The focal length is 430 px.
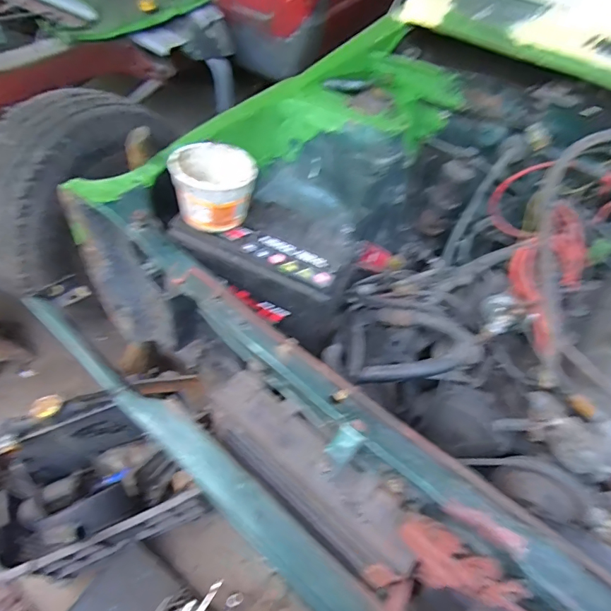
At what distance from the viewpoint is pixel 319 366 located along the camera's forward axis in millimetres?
468

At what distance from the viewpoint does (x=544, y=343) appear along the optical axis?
613 millimetres

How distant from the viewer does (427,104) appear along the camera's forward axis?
87.2cm

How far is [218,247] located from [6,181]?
922 millimetres

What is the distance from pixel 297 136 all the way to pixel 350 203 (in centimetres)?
14.8

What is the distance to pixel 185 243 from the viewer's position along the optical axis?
57.6cm

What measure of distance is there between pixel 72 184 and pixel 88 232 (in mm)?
83

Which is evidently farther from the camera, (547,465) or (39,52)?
(39,52)

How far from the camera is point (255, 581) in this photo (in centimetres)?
118.2

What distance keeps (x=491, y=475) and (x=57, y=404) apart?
0.943 metres

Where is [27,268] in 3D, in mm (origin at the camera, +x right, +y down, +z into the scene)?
(-854, -115, 1319)

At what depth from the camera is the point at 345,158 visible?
74.0 centimetres

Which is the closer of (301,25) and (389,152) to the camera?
(389,152)

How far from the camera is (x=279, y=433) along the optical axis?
1.583 feet

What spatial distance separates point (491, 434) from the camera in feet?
2.127

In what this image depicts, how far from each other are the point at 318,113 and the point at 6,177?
89.8cm

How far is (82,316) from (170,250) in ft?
2.995

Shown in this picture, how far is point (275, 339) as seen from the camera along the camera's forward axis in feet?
1.572

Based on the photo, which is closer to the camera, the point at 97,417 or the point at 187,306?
the point at 187,306

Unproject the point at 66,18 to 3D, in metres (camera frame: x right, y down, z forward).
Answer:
(-0.995, -1.192, 1.812)

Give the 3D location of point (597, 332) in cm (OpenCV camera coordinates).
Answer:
(45.2, 4.2, 66.2)

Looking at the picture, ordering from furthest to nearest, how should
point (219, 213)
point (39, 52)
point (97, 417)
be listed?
point (39, 52) > point (97, 417) > point (219, 213)

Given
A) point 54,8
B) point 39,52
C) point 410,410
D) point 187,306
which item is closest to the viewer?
point 187,306
